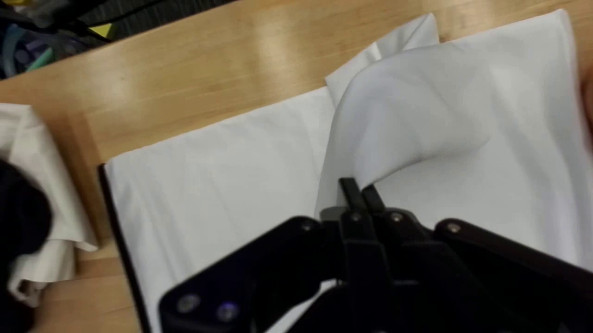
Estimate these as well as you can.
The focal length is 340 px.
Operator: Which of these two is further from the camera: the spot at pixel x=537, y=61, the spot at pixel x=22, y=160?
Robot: The spot at pixel x=22, y=160.
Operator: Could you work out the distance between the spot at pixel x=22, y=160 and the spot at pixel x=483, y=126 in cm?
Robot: 55.5 centimeters.
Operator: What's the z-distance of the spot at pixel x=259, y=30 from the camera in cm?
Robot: 39.3 centimeters.
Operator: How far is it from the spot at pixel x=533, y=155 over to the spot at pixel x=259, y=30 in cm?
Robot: 31.5 centimeters.
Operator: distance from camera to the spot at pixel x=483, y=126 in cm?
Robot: 33.1 centimeters.
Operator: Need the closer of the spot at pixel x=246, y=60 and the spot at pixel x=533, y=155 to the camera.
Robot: The spot at pixel x=533, y=155.
